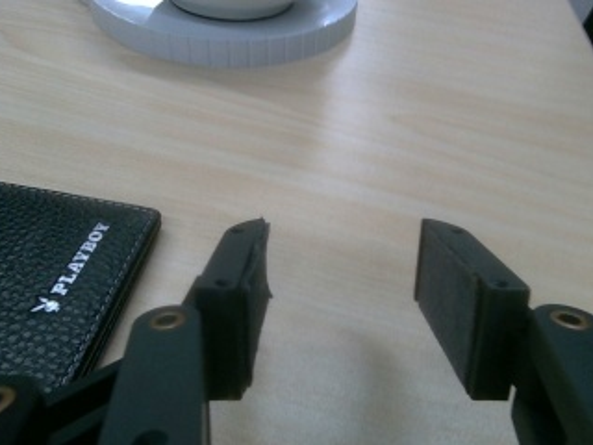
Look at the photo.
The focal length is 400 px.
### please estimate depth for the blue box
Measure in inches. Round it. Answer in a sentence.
I can't answer that: there isn't a blue box in the photo.

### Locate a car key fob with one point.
This photo doesn't show any car key fob.

